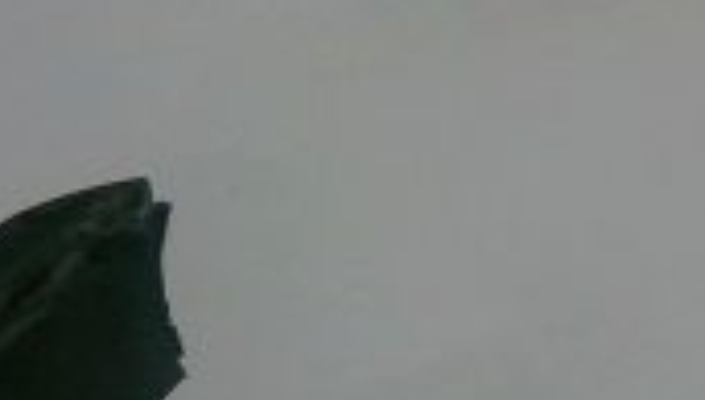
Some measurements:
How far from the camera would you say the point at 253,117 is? 27.3 centimetres.
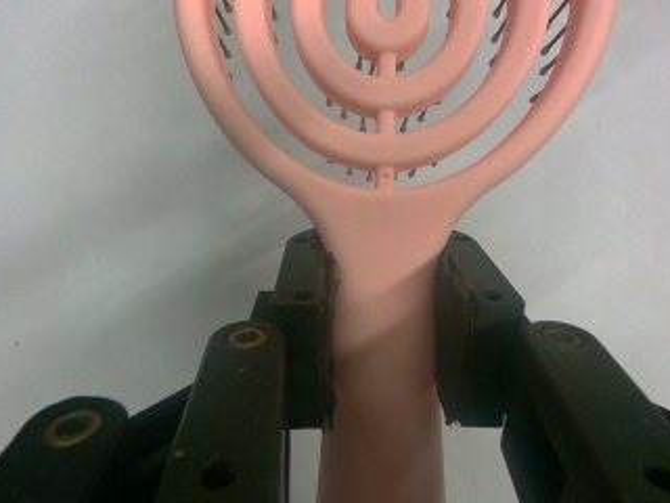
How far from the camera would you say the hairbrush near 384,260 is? 9.0 centimetres.
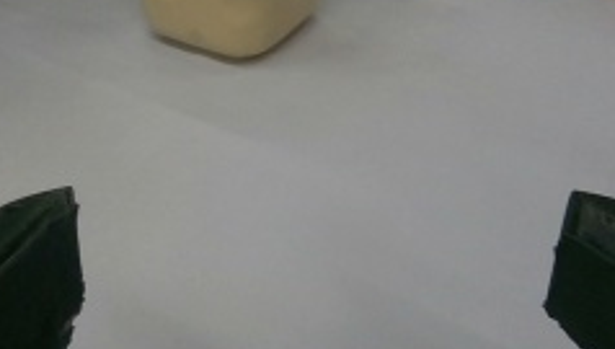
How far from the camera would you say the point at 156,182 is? 22.8 centimetres.
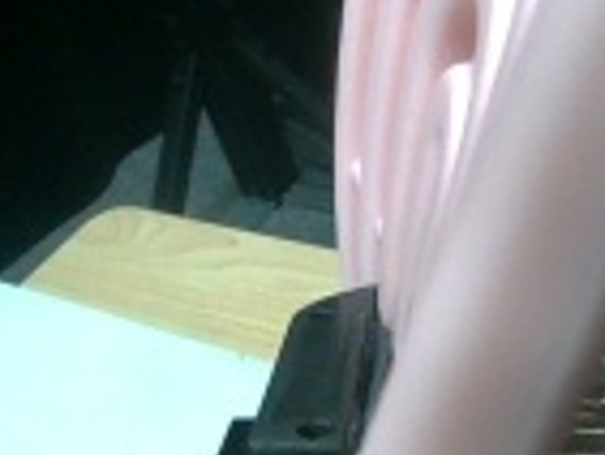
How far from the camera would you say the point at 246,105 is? 158.7 centimetres.
